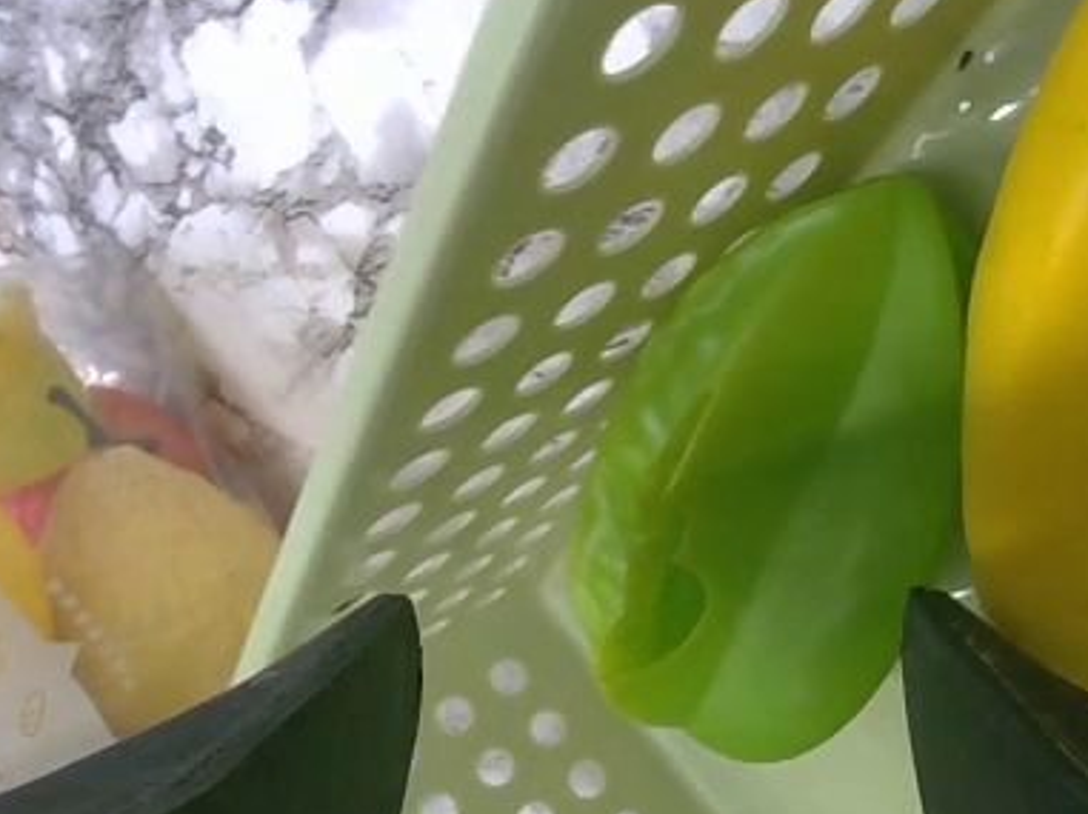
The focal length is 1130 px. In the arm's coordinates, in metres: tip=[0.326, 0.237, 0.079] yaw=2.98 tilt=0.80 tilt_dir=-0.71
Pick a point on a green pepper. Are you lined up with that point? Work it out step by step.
Green pepper: at (769, 478)
Spot straight below the gripper: (712, 582)
Error right in the image ≈ 0.005 m
Error up in the image ≈ 0.016 m
Image right, in the arm's axes = (cos(yaw), sin(yaw)) = (cos(2.98), sin(2.98)) = (-0.987, 0.161)
Image up, in the arm's axes = (-sin(yaw), cos(yaw)) = (-0.161, -0.987)
Move = error right × image right + error up × image up = 0.005 × (-0.987, 0.161) + 0.016 × (-0.161, -0.987) = (-0.008, -0.015) m
Goal = tip + move = (0.326, 0.237) + (-0.008, -0.015) = (0.318, 0.222) m
Distance to move = √((-0.008)² + (-0.015)²) = 0.017 m
Lined up (within 0.02 m)? 0.017 < 0.02, so yes
